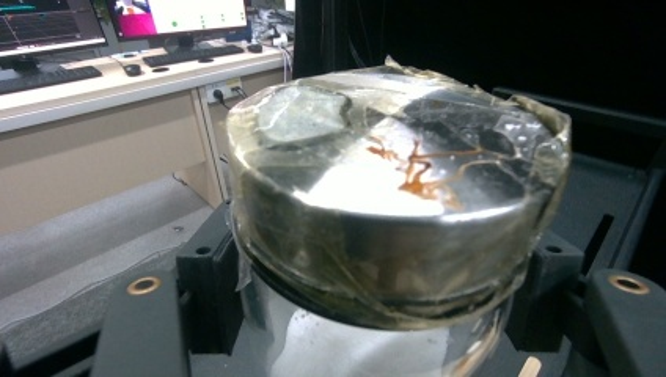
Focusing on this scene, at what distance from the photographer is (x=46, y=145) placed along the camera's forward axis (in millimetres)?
1152

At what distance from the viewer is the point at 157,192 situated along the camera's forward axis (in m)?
1.986

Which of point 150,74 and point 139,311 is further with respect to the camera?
point 150,74

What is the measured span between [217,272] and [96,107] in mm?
1440

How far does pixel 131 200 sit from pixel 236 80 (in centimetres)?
96.3

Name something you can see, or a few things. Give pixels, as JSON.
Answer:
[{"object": "silver-lidded jar", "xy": [393, 195]}]

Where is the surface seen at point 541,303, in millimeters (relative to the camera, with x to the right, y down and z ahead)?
(48, 26, 78)

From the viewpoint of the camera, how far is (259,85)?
5.485ft

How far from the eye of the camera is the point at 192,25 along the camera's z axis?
1.715 meters

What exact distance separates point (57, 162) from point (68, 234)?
67.2cm

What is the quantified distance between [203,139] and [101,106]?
0.438 m

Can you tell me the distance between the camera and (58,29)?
1.423 m

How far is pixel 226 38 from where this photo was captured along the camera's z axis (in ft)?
6.137

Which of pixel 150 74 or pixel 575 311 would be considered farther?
pixel 150 74

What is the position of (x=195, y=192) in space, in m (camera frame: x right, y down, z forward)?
(-0.800, 0.020, 1.977)

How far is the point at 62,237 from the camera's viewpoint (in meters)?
1.654

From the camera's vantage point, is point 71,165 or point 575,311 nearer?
point 575,311

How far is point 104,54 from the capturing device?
5.242 ft
